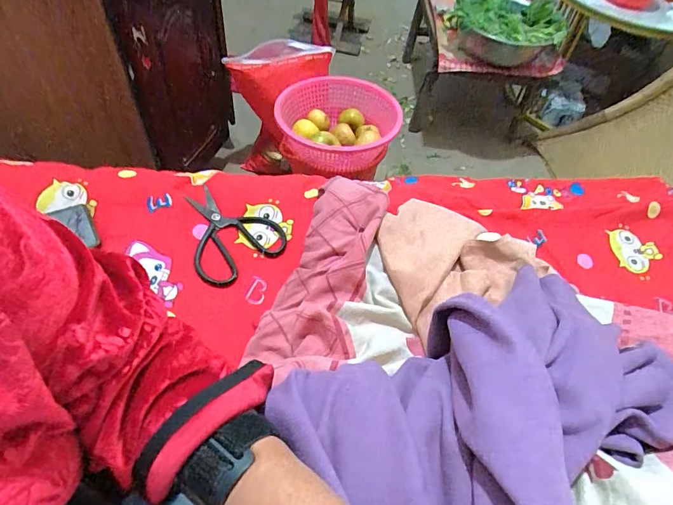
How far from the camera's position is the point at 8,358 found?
179 millimetres

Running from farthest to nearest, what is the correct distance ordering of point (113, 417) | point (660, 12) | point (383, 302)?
point (660, 12) > point (383, 302) > point (113, 417)

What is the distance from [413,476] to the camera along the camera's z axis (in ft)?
0.863

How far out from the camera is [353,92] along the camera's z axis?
1.075m

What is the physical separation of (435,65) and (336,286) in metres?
1.111

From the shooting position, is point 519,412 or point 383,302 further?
point 383,302

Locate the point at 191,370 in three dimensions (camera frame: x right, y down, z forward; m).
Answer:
(-0.090, 0.074, 0.263)

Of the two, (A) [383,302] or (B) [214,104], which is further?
(B) [214,104]

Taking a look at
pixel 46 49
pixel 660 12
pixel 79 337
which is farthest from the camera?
pixel 660 12

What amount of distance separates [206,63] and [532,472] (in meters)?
1.177

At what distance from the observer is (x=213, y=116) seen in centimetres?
126.1

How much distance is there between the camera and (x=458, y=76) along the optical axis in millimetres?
1420

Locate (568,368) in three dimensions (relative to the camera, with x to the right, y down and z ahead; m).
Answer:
(0.181, 0.091, 0.331)

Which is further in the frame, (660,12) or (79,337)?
(660,12)

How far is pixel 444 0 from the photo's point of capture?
1.960m

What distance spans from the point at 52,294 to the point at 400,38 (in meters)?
2.148

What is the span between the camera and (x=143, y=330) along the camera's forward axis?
25.8 cm

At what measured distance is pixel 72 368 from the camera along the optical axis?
0.213 meters

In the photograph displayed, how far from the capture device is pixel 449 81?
145.9cm

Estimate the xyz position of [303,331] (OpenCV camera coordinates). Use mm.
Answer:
(-36, 86, 459)

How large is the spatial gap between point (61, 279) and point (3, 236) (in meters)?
0.034

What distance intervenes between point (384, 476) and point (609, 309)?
0.377 m

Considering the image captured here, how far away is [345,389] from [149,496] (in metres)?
0.138
